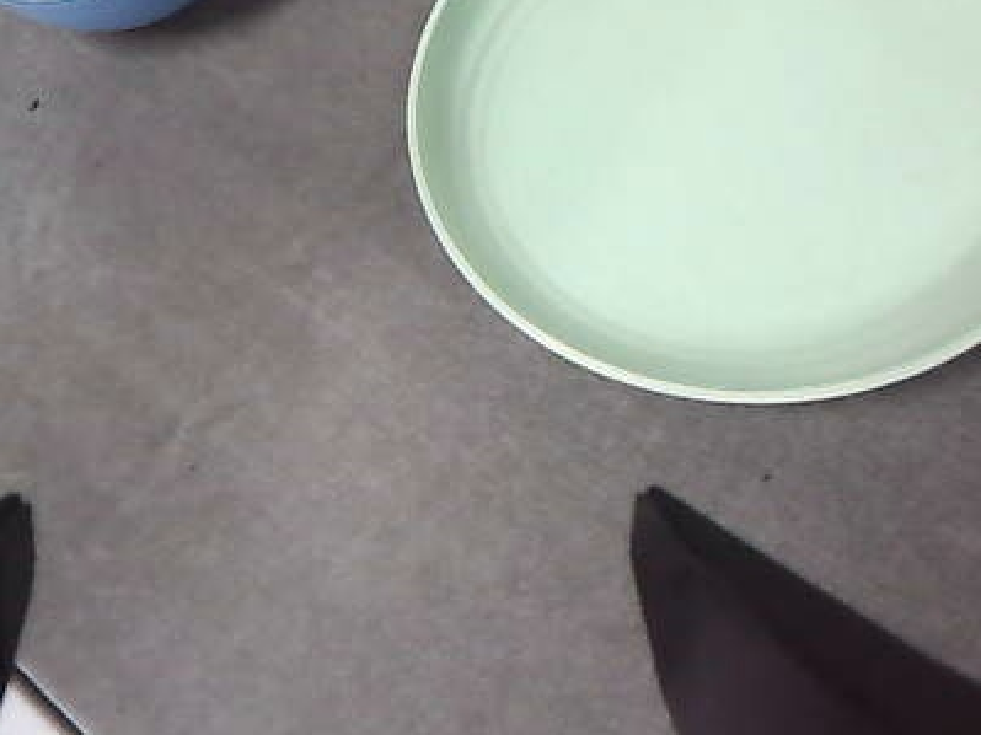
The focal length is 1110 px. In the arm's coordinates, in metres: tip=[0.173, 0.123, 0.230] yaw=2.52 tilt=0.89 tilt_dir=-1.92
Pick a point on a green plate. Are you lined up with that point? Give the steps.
Green plate: pixel (758, 82)
Going straight down, the gripper lands at: (569, 714)
Offset right in the picture ≈ 0.077 m
Offset up in the picture ≈ 0.187 m
Picture right, in the arm's axes = (cos(yaw), sin(yaw)) = (cos(2.52), sin(2.52)) = (-0.813, 0.582)
Picture up, in the arm's axes = (-sin(yaw), cos(yaw)) = (-0.582, -0.813)
Move = offset right × picture right + offset up × picture up = 0.077 × (-0.813, 0.582) + 0.187 × (-0.582, -0.813) = (-0.171, -0.107) m
Target = tip + move = (0.173, 0.123) + (-0.171, -0.107) = (0.002, 0.016) m
Length of the move = √((-0.171)² + (-0.107)²) = 0.202 m
Lined up (within 0.02 m)? 0.202 ≥ 0.02, so no
